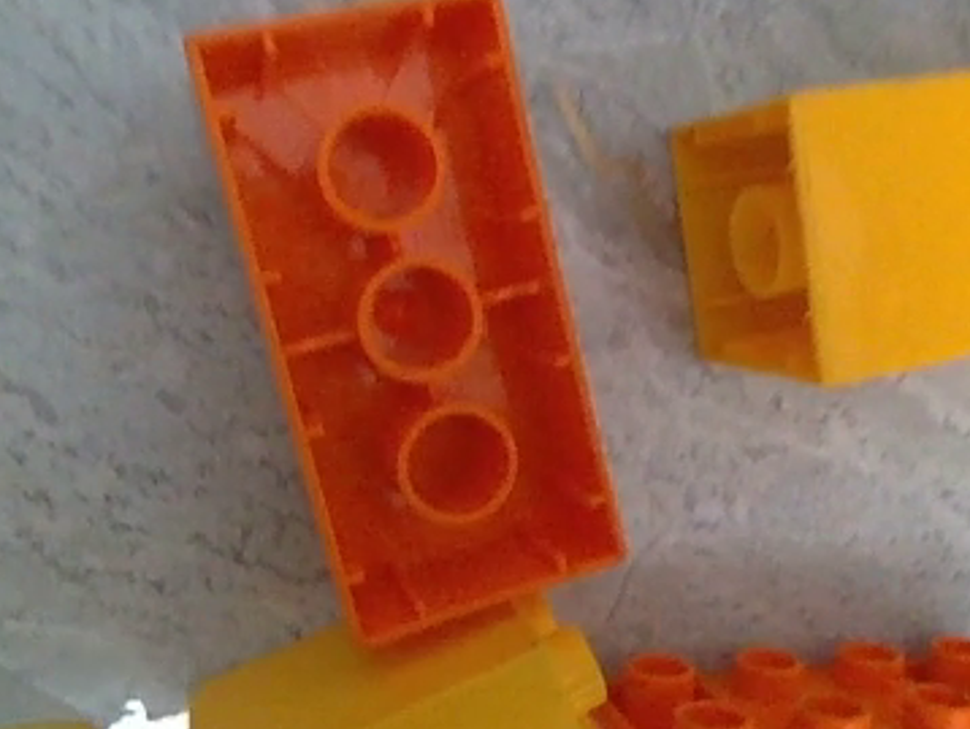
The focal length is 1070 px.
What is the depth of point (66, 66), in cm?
11.7
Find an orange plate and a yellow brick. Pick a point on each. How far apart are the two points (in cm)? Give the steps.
Orange plate: pixel (369, 131), depth ≈ 11.1 cm
Yellow brick: pixel (881, 231), depth ≈ 11.5 cm
Difference across the image ≈ 5.6 cm
Depth difference = 11.5 − 11.1 = 0.4 cm
Distance = √(difference across the image² + depth difference²) = √(5.6² + 0.4²) = 5.6 cm
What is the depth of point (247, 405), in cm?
12.7
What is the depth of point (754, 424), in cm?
14.8
